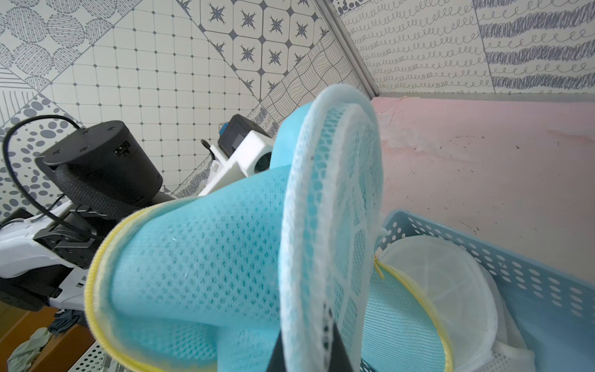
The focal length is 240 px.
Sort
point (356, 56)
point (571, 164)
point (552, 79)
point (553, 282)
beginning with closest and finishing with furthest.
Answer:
point (553, 282) < point (571, 164) < point (552, 79) < point (356, 56)

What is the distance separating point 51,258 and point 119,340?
0.292 metres

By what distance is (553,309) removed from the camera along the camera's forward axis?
265 mm

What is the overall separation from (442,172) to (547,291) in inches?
9.88

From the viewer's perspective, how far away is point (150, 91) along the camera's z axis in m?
0.605

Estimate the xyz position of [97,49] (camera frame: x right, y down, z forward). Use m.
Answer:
(-0.454, -0.289, 0.543)

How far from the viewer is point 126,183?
0.202 m

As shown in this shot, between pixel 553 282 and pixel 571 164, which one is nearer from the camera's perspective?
pixel 553 282

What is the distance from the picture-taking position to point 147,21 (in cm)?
56.0

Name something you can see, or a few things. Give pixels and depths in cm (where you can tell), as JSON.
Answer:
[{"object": "white mesh bag", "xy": [443, 279]}, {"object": "basket", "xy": [563, 310], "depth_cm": 25.6}]

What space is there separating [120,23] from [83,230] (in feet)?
1.742

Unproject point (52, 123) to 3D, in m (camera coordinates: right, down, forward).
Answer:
(-0.558, -0.133, 0.555)

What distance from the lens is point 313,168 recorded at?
79 millimetres

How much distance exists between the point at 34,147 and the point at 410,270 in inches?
32.16

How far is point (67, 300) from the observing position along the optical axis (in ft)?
1.313

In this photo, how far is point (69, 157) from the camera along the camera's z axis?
18.5 centimetres

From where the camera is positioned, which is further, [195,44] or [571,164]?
[195,44]

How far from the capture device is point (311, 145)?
0.267 feet
